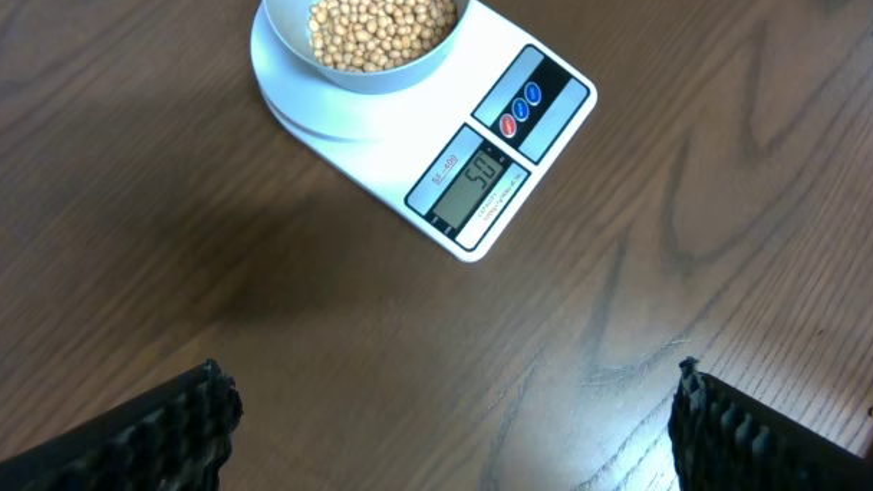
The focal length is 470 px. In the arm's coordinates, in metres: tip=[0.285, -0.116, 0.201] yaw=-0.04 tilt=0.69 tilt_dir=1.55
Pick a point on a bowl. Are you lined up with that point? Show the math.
Bowl: at (289, 10)
Where the gripper would land if lowered straight down: (459, 360)
Error right in the picture ~ -0.102 m
Error up in the picture ~ 0.200 m
Picture right, in the arm's axes = (cos(yaw), sin(yaw)) = (cos(-0.04), sin(-0.04)) = (0.999, -0.040)
Picture up, in the arm's axes = (-sin(yaw), cos(yaw)) = (0.040, 0.999)
Move = error right * picture right + error up * picture up = -0.102 * (0.999, -0.040) + 0.200 * (0.040, 0.999) = (-0.094, 0.204) m
New position = tip + move = (0.285, -0.116) + (-0.094, 0.204) = (0.191, 0.088) m
Distance to move = sqrt((-0.094)**2 + 0.204**2) = 0.225 m
Lined up (within 0.02 m)? 0.225 >= 0.02, so no
